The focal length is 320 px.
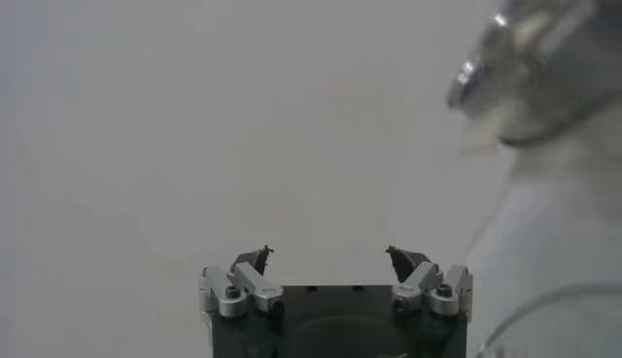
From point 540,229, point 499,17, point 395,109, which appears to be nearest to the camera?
point 499,17

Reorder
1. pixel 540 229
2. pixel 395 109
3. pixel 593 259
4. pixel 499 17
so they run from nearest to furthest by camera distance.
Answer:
1. pixel 593 259
2. pixel 499 17
3. pixel 540 229
4. pixel 395 109

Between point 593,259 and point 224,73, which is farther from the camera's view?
point 224,73

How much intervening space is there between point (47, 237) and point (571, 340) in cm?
86.0

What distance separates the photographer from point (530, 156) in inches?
23.00

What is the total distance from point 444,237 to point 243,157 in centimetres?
41.2

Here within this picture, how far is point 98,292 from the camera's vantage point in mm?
645

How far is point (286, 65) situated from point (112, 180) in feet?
1.335

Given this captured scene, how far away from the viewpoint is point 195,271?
0.634 meters

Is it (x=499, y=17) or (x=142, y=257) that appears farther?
(x=142, y=257)

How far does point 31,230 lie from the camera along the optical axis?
0.639m

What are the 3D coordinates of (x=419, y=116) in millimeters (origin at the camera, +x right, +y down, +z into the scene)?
(198, -118, 591)

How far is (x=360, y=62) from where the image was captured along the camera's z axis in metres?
0.588

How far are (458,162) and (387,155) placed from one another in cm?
13.3

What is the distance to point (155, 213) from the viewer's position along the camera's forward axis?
62.8cm

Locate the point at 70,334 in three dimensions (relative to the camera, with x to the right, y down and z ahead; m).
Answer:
(-0.500, 0.317, 0.653)

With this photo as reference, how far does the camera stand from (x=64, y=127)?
618 millimetres

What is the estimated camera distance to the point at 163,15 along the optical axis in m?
0.593

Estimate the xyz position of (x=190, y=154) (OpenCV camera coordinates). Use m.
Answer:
(-0.234, -0.050, 0.615)

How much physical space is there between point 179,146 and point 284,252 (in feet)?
0.945

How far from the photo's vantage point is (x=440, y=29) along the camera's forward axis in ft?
1.887

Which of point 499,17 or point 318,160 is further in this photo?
point 318,160

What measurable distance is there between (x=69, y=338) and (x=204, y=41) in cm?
66.0
